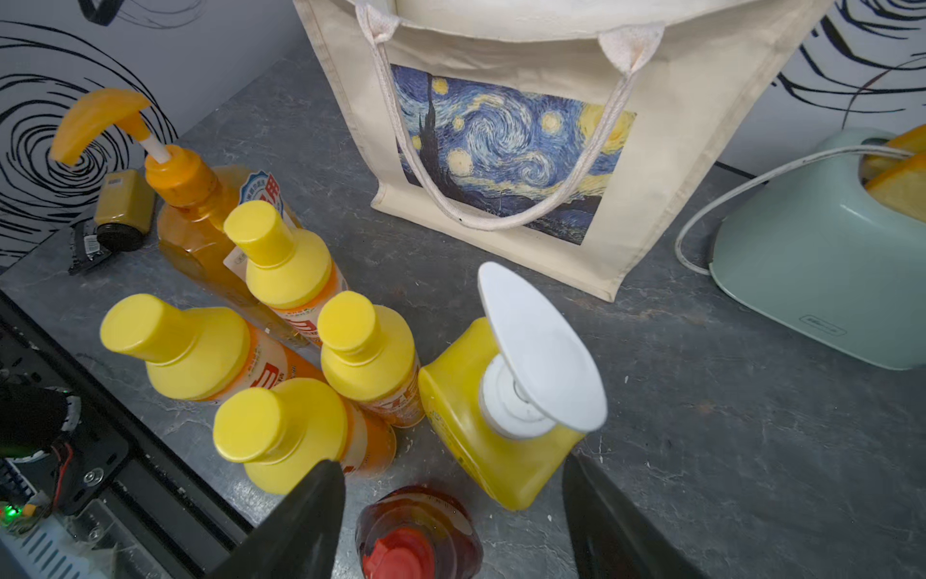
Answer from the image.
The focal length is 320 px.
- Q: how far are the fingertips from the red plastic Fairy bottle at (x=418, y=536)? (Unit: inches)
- 4 in
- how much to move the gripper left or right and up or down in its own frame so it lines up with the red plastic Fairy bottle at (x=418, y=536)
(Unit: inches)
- left by 1 in, down by 3 in
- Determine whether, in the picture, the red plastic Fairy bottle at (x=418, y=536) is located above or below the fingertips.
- below
